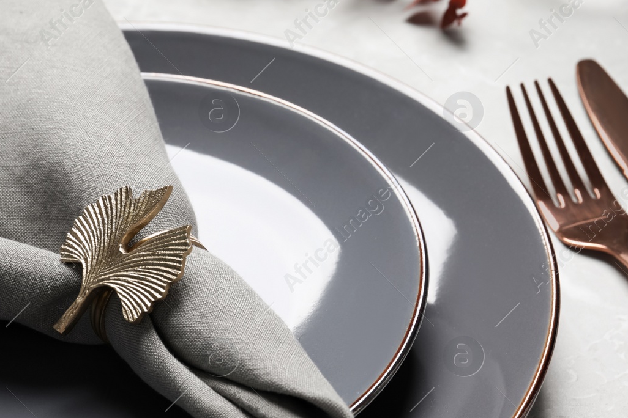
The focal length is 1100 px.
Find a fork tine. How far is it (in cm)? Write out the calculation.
Position in the image: (562, 148)
Edges: (535, 81), (583, 198)
Span in the image = sqrt((583 - 535)^2 + (198 - 81)^2) = 126 px
True span ≈ 4.5 cm
Depth = focal length * true span / span in the image = 1100 * 4.5 / 126 = 39.3 cm
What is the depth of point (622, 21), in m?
0.485
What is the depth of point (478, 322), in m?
0.332
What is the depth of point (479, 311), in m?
0.335
